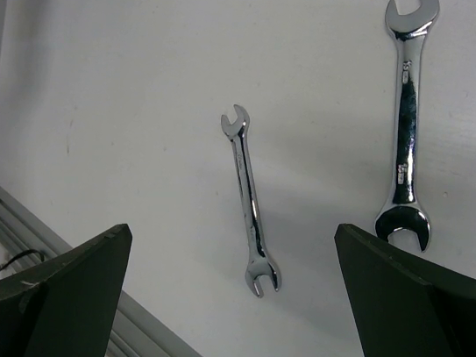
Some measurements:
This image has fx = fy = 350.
How far should the end effector advance along its axis to be level with the small wrench @ (252,202) in mm? Roughly is fine. Spell it out.
Eighty-six millimetres
Sideways distance, fingertips to the bigger wrench @ (406,124) in mm? Roughly is fine. Spell it out.
One hundred five millimetres right
The small wrench @ (252,202), relative to the gripper: left side or right side?
Right
How deep is the bigger wrench @ (406,124) relative to the fingertips, in the gripper's pointing direction in mm? Roughly is fine. Spell it out.
Seventy-eight millimetres
